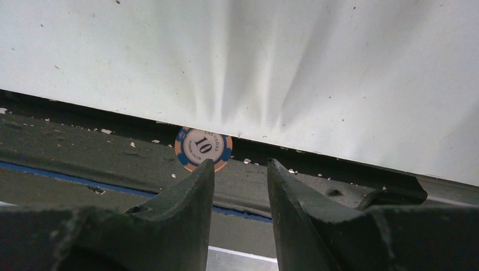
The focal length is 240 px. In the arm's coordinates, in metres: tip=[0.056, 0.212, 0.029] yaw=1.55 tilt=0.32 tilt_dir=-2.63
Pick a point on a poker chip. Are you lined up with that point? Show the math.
Poker chip: pixel (200, 145)
Spot straight below the gripper: (246, 141)
Offset right in the picture ≈ -0.032 m
Offset up in the picture ≈ -0.003 m
Picture right, in the arm's axes = (cos(yaw), sin(yaw)) = (cos(1.55), sin(1.55)) = (0.021, 1.000)
Picture up, in the arm's axes = (-sin(yaw), cos(yaw)) = (-1.000, 0.021)
Move = offset right · picture right + offset up · picture up = -0.032 · (0.021, 1.000) + (-0.003) · (-1.000, 0.021) = (0.002, -0.032) m
New position = tip + move = (0.056, 0.212) + (0.002, -0.032) = (0.058, 0.180) m
Distance to move = √(0.002² + (-0.032)²) = 0.032 m
Lined up (within 0.02 m)? 0.032 ≥ 0.02, so no
